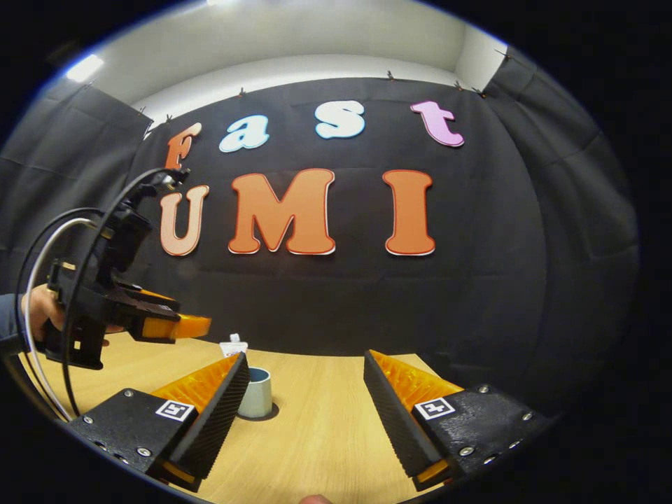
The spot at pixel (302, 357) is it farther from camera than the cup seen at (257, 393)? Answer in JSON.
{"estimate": true}
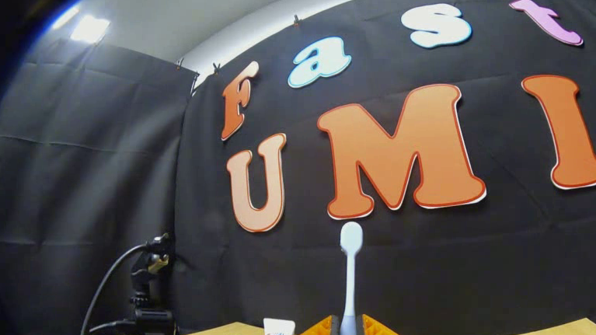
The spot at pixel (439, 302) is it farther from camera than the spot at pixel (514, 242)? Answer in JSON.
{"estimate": true}
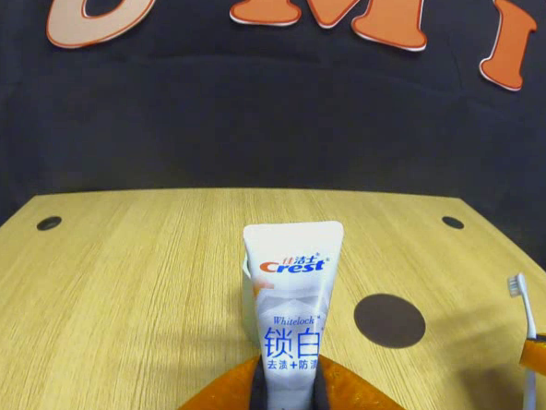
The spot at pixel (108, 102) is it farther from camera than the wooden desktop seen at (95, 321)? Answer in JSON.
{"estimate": true}
